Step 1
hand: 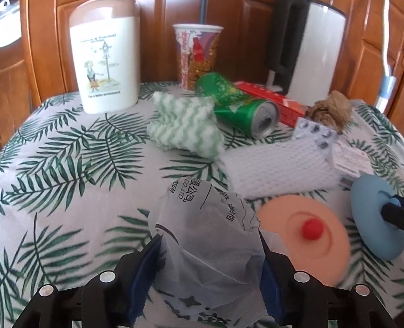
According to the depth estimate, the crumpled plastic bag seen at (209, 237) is 8.6 cm from the camera.
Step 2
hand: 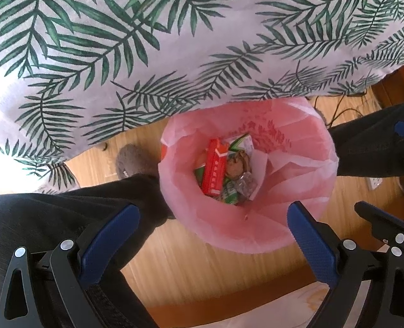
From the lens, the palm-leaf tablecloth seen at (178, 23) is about 11.6 cm away.
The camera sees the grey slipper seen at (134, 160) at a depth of 57.7 cm.
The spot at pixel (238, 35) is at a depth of 14.3 cm.
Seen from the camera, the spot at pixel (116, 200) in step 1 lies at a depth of 18.2 cm.
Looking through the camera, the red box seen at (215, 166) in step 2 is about 49.9 cm away.
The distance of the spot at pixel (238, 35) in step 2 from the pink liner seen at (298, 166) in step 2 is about 31.6 cm.
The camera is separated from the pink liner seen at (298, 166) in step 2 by 37.8 cm.
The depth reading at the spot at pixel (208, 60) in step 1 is 35.4 cm.
